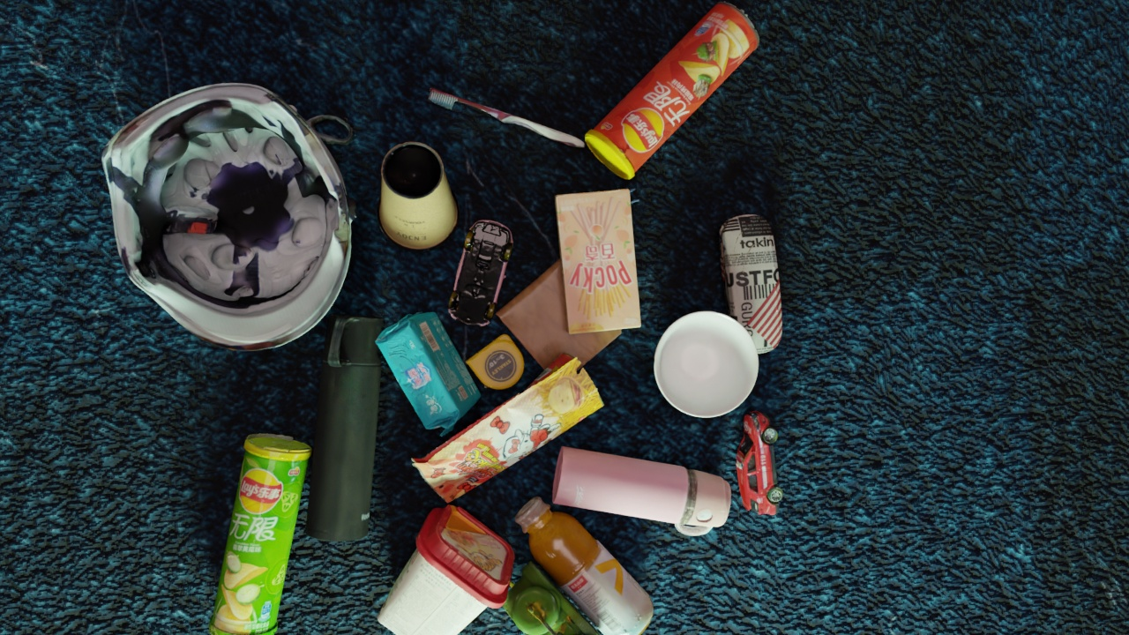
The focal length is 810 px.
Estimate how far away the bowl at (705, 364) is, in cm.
92.6
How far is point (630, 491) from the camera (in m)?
0.90
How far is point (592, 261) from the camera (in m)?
0.90
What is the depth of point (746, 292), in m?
0.91
